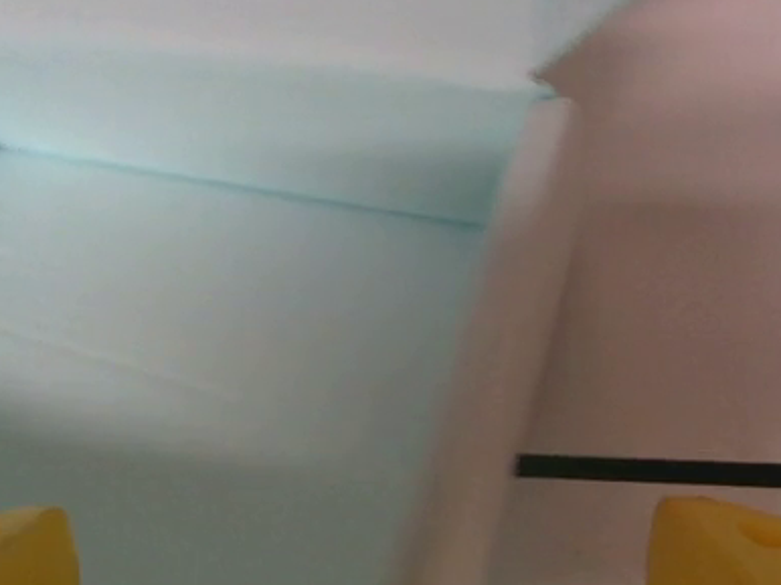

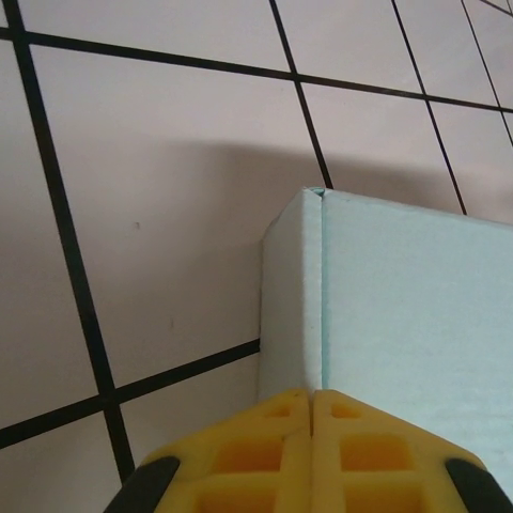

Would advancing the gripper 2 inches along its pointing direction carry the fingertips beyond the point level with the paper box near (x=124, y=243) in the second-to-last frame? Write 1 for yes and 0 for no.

0

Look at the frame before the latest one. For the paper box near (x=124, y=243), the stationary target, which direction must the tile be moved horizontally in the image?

left

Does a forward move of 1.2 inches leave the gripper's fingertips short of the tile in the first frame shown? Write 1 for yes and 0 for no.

1

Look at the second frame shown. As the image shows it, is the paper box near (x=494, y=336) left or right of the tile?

right

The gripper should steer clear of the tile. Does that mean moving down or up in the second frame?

down

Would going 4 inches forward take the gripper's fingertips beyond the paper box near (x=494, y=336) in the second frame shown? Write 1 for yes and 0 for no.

1

